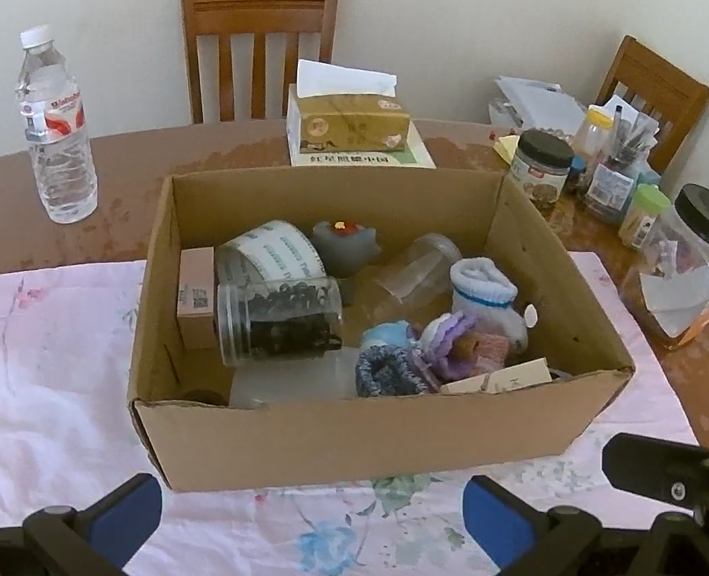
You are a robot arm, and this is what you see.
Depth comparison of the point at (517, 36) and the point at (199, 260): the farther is the point at (517, 36).
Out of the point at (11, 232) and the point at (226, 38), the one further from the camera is the point at (226, 38).
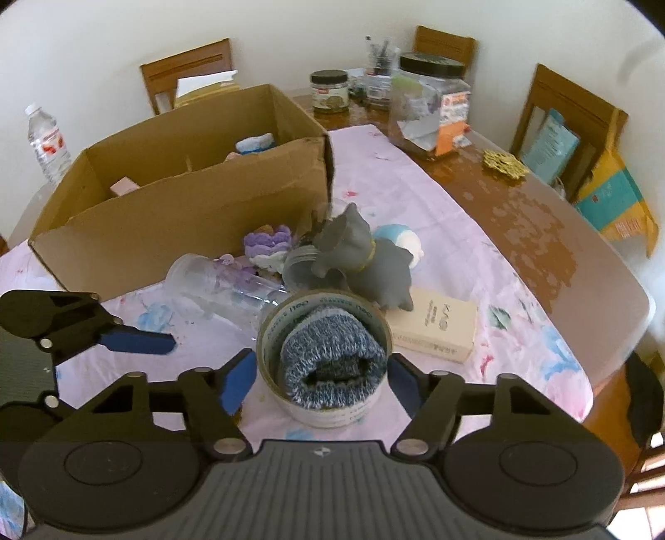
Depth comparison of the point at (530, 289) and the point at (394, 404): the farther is the point at (530, 289).
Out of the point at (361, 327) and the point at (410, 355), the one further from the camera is the point at (410, 355).
